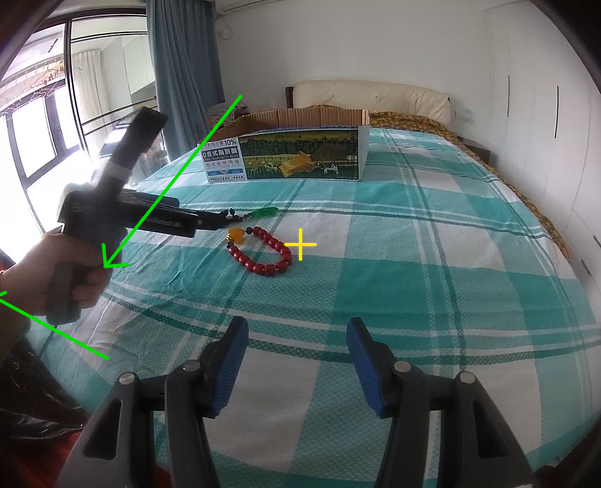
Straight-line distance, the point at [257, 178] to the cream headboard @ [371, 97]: 216.0 cm.
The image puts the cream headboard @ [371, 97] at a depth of 175.0 cm.
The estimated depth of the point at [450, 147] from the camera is 47.3 cm.
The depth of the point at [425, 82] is 157.1 cm.
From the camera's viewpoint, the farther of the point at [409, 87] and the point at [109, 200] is the point at [409, 87].
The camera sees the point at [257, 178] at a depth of 36.2 cm.
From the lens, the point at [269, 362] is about 13.5 cm away.
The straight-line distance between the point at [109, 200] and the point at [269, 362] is 16.2 cm.
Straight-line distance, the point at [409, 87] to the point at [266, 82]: 151.5 cm.
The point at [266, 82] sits 198.0 cm from the camera.
